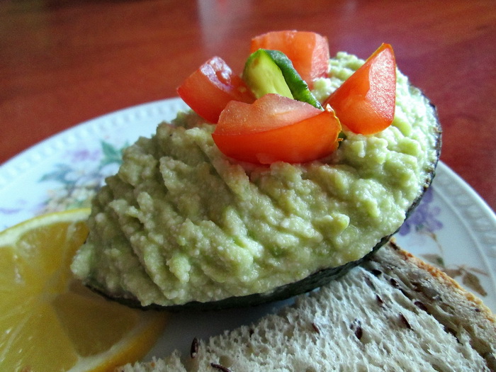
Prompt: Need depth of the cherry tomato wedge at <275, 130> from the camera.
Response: 6 in

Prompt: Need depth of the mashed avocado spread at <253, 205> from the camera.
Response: 6 in

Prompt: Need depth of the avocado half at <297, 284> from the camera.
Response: 7 in

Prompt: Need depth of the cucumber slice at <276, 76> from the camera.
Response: 7 in

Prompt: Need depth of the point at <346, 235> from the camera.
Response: 6 in

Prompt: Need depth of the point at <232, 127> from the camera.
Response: 6 in

